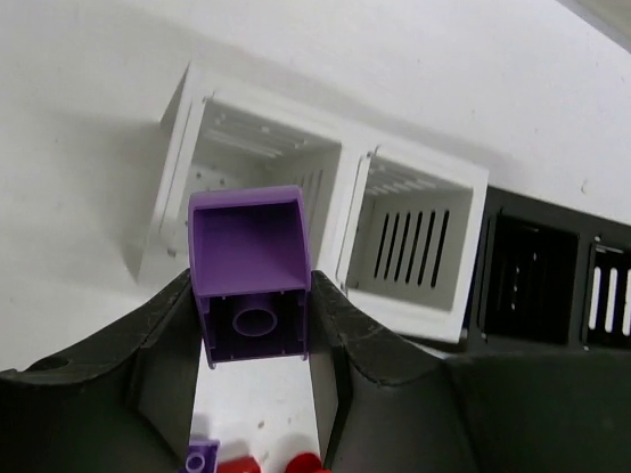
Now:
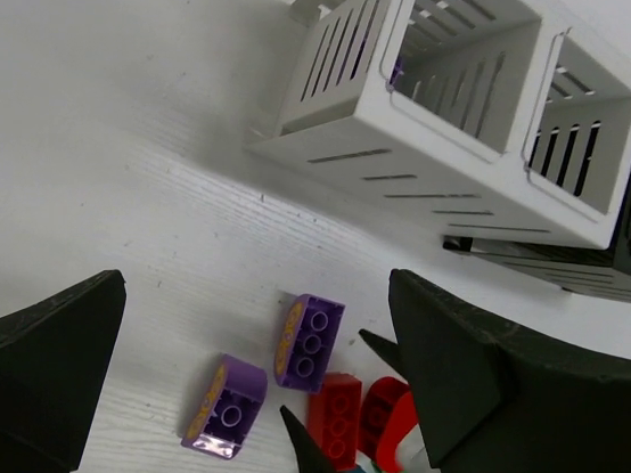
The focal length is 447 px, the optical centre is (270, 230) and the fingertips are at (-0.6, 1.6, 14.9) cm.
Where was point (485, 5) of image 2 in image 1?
[291, 134]
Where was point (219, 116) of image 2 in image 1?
[97, 240]
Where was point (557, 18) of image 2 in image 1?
[360, 141]
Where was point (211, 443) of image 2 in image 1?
out of view
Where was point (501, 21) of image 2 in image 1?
[313, 144]
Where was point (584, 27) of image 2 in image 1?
[395, 141]
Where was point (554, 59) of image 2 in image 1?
[362, 177]
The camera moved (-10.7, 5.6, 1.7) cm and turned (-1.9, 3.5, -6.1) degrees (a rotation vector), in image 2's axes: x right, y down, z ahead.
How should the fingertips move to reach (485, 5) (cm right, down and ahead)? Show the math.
In image 1: (291, 134)
Lens distortion: small
Without the rotation = (291, 134) rotated by (1.9, -3.5, 6.1) degrees = (275, 120)
Parallax in x = 275 − 485 = -210 px
Pixels from centre = 275 − 270 = 5 px
Depth = (focal length × move right − pixels from centre × move ahead) / parallax = (447 × (-10.7) − 5 × 1.7) / (-210) = (-4782.9 − 8.5) / (-210) = -4791.4 / (-210) = 22.8 cm
Right of the camera ≈ 11.1 cm
Down from the camera ≈ -11.7 cm
Offset = (right, down, depth) − fingertips = (11.1, -11.7, 22.8) − (-0.6, 1.6, 14.9) = (11.7, -13.3, 7.9) cm
Would the fingertips close on that exact spot? no
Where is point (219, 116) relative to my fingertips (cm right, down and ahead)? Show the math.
In image 1: (97, 240)
Lens distortion: small
Without the rotation = (97, 240) rotated by (1.9, -3.5, 6.1) degrees = (65, 205)
Parallax in x = 65 − 219 = -154 px
Pixels from centre = 65 − 270 = -205 px
Depth = (focal length × move right − pixels from centre × move ahead) / parallax = (447 × (-10.7) − (-205) × 1.7) / (-154) = (-4782.9 − (-348.5)) / (-154) = -4434.4 / (-154) = 28.8 cm
Right of the camera = (x − centre x) × depth / focal length = (219 − 270) × 28.8 / 447 = -3.3 cm
Down from the camera = (y − centre y) × depth / focal length = (116 − 230) × 28.8 / 447 = -7.3 cm
Offset = (right, down, depth) − fingertips = (-3.3, -7.3, 28.8) − (-0.6, 1.6, 14.9) = (-2.7, -8.9, 13.9) cm
Would the fingertips close on that exact spot? no
